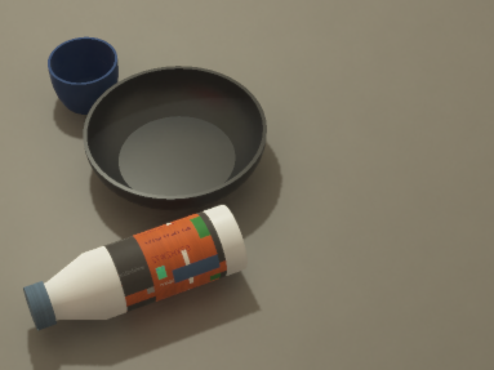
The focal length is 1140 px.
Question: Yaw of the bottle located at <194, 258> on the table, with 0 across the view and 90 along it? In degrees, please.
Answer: 25

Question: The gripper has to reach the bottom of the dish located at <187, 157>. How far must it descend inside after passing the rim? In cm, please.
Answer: 3

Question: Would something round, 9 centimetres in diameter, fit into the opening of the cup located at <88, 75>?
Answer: no

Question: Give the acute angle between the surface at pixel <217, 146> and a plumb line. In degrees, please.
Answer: 90

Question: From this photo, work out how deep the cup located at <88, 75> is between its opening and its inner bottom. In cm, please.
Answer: 4

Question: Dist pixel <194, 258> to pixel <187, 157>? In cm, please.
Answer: 13

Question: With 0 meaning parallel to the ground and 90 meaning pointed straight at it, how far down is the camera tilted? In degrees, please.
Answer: 49

